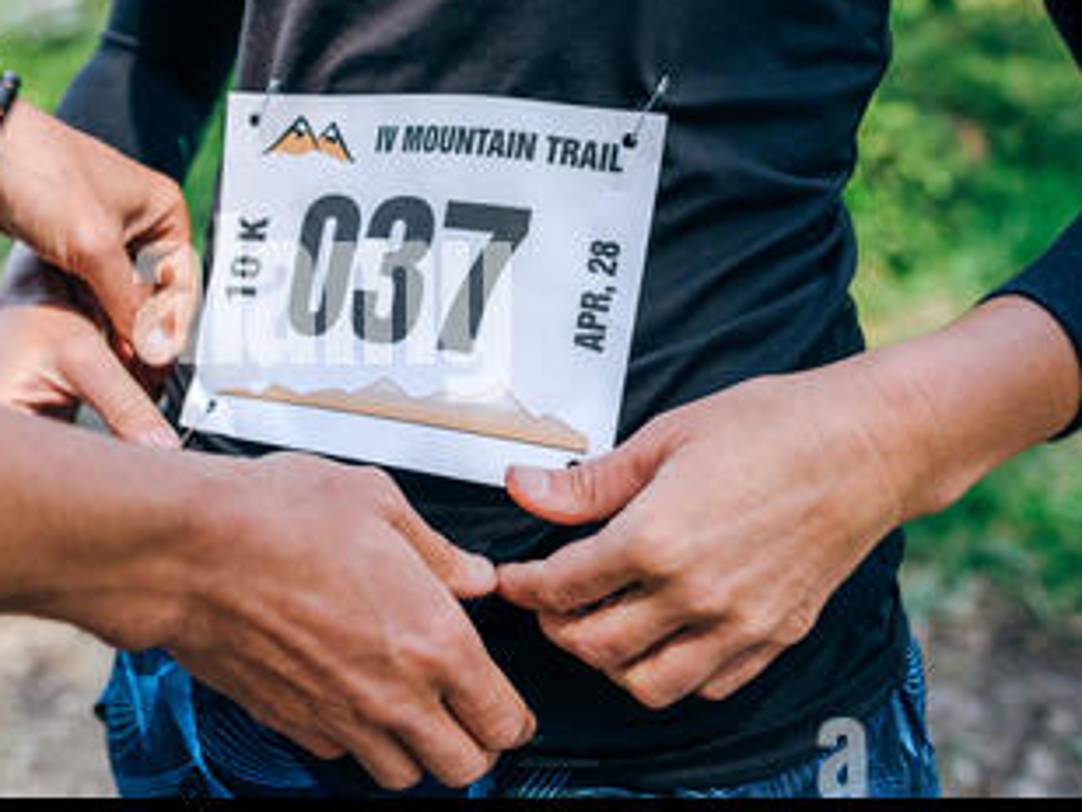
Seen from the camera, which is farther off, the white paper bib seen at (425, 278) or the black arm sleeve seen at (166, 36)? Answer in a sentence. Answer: In terms of distance to the camera, between the white paper bib seen at (425, 278) and the black arm sleeve seen at (166, 36) the larger belongs to the black arm sleeve.
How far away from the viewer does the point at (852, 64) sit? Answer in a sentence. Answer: Relative to the camera, the point at (852, 64) sits at a depth of 61.1 centimeters.
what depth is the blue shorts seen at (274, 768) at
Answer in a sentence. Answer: The photo places the blue shorts seen at (274, 768) at a depth of 62.7 centimeters.
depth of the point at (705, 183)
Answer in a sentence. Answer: The point at (705, 183) appears at a camera distance of 59.1 centimeters.
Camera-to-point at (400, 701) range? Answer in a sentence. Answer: Along the camera's viewing axis, the point at (400, 701) is 53.9 centimeters out.
